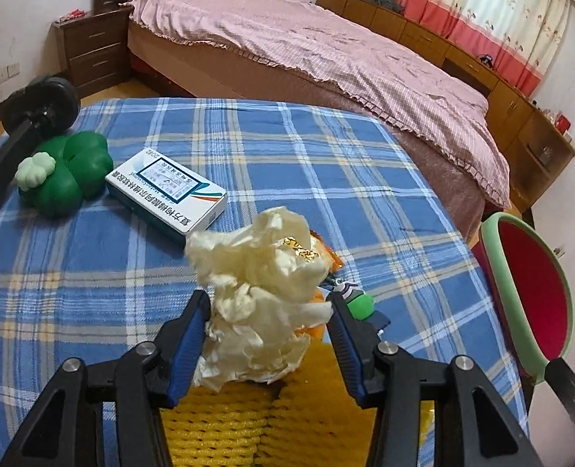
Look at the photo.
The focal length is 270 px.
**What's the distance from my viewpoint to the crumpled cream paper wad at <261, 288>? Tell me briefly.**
It's 9.3 centimeters away.

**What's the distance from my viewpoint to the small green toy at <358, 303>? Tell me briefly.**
It's 16.6 centimeters away.

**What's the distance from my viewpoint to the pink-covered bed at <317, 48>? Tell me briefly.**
It's 75.7 centimeters away.

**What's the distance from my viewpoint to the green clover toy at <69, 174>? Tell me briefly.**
It's 15.2 centimeters away.

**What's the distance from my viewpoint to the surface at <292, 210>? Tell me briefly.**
It's 22.0 centimeters away.

